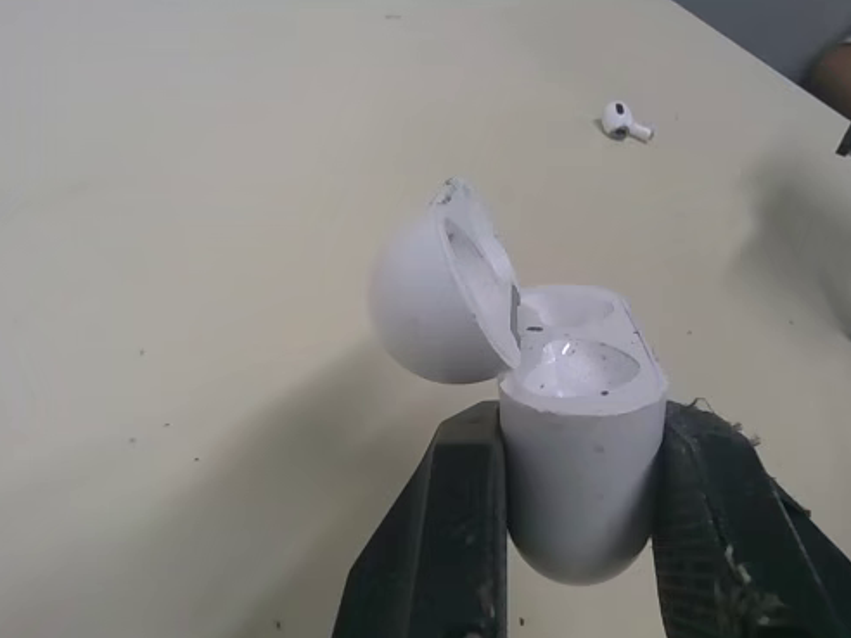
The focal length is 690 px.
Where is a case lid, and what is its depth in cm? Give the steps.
Location: (441, 303)
Endpoints: (410, 225), (482, 380)
Apparent span = √((482 - 410)² + (380 - 225)²) = 171 px
Physical span ≈ 2.1 cm
Depth = focal length · physical span / apparent span = 690 · 2.1 / 171 = 8.5 cm
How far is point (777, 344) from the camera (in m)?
0.263
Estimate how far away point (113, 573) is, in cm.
11.9
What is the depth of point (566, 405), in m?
0.076
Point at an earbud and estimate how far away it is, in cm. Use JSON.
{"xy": [618, 125], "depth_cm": 31.8}
